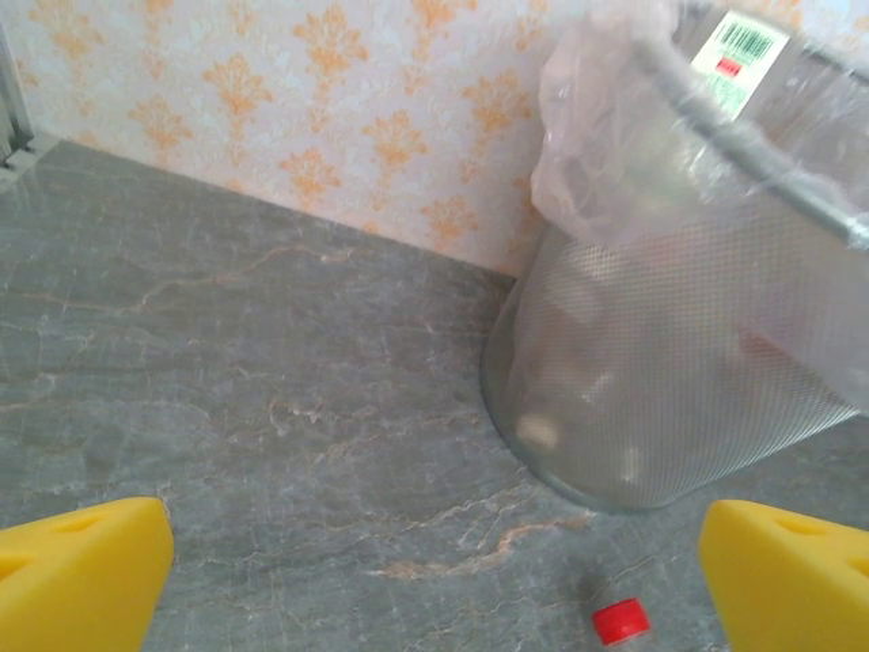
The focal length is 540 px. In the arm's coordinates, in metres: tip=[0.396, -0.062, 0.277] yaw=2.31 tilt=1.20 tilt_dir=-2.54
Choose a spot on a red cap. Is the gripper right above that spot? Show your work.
Red cap: pixel (622, 621)
Spot straight below the gripper: below the image
Offset right in the image: about 0.191 m
Offset up in the image: about 0.044 m
Image right, in the arm's axes = (cos(yaw), sin(yaw)) = (cos(2.31), sin(2.31)) = (-0.674, 0.739)
Image up, in the arm's axes = (-sin(yaw), cos(yaw)) = (-0.739, -0.674)
Move = offset right * image right + offset up * image up = 0.191 * (-0.674, 0.739) + 0.044 * (-0.739, -0.674) = (-0.161, 0.111) m
Target = tip + move = (0.396, -0.062) + (-0.161, 0.111) = (0.235, 0.049) m
Distance to move = sqrt((-0.161)^2 + 0.111^2) = 0.196 m
Lined up (within 0.02 m)? 0.196 >= 0.02, so no
